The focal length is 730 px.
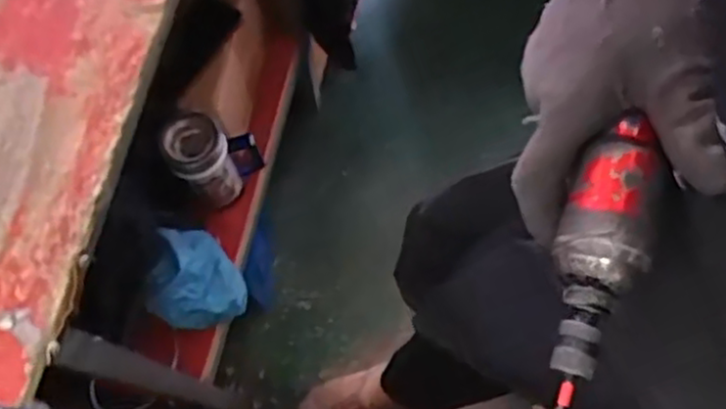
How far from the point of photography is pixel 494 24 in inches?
54.57

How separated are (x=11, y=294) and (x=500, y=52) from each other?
1.102 metres

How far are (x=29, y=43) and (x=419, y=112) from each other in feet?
2.989

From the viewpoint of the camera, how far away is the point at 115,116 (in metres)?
0.568

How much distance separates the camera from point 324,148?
54.17 inches

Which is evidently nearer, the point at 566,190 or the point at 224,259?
the point at 566,190

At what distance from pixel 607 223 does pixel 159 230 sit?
30.37 inches

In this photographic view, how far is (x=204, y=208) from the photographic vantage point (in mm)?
1055

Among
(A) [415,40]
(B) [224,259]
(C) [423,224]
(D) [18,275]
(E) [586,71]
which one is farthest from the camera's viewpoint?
(A) [415,40]

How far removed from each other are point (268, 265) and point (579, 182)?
1.057 meters

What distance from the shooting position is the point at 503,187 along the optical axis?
517 millimetres

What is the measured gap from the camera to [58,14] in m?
0.606

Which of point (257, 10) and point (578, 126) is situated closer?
point (578, 126)

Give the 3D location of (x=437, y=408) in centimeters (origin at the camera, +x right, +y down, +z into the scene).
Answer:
(11.4, 31.1, 110.8)

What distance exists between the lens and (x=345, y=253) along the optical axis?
4.538ft

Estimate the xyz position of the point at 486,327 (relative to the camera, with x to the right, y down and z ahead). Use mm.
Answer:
(108, 107, 636)

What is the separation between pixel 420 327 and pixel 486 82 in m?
0.826

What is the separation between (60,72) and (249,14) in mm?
496

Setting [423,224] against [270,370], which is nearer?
[423,224]

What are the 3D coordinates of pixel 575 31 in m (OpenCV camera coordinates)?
(0.091, -0.074, 0.311)

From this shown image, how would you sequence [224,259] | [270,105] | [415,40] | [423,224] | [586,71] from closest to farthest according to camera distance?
[586,71], [423,224], [224,259], [270,105], [415,40]

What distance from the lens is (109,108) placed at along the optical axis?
574 millimetres

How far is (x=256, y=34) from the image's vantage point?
1.069 m
